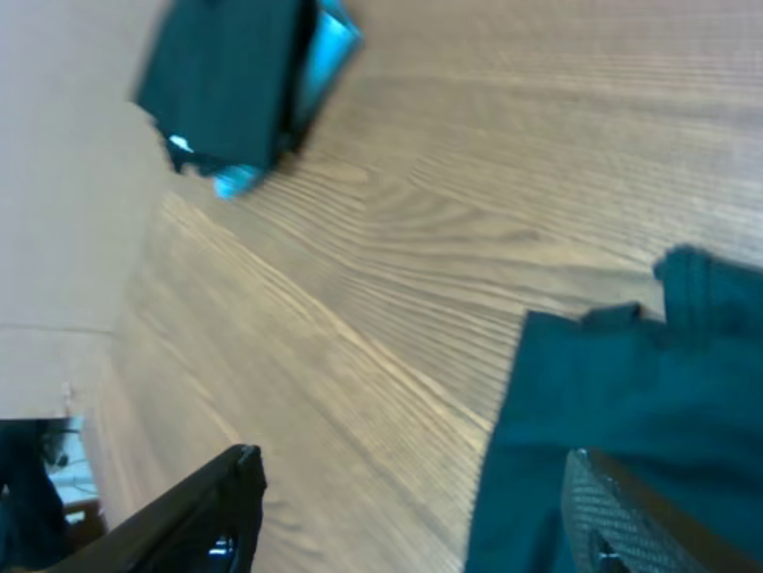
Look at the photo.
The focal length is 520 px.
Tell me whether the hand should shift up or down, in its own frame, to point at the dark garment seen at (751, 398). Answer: To aim directly at the dark garment seen at (751, 398), the end effector must shift, in its own frame, down.
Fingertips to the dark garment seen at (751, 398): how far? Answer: The fingertips are 155 mm from the dark garment seen at (751, 398).
